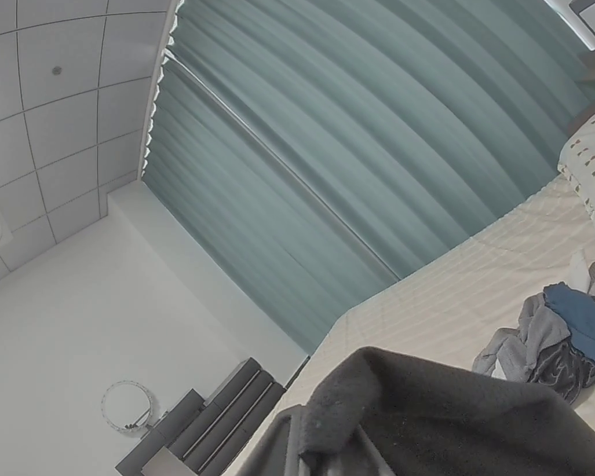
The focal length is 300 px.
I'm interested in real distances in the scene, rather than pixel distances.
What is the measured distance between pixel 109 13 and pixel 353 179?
2.018 metres

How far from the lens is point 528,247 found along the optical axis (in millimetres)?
814

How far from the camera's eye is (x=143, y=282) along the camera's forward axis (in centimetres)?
316.6

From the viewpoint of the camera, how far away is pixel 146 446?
2067 millimetres

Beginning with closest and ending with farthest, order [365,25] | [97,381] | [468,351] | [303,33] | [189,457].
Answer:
[468,351] < [365,25] < [303,33] < [189,457] < [97,381]

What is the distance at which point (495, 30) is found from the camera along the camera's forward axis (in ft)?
3.523

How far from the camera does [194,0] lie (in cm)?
181.0

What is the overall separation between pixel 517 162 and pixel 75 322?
388.9 centimetres

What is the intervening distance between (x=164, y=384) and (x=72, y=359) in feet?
3.226

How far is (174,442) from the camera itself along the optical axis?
7.285ft

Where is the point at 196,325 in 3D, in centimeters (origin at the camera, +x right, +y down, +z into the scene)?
(-113.4, 96.9, 319.8)

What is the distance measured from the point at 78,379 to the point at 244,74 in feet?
10.152

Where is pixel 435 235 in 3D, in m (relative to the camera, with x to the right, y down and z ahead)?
(0.854, -0.021, 1.761)

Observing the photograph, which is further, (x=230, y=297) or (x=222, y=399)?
(x=230, y=297)

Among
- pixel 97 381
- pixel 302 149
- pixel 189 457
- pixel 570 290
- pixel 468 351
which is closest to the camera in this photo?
pixel 570 290

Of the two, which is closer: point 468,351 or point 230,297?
point 468,351

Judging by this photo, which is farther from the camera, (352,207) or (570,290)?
(352,207)

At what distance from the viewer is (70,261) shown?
9.518 ft

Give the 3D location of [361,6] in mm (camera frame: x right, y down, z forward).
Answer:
(328, -1223, 1338)

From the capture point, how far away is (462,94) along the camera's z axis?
1.307 m

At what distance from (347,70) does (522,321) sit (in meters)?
1.570

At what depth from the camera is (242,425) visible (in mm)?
2525

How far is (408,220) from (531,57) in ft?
3.717
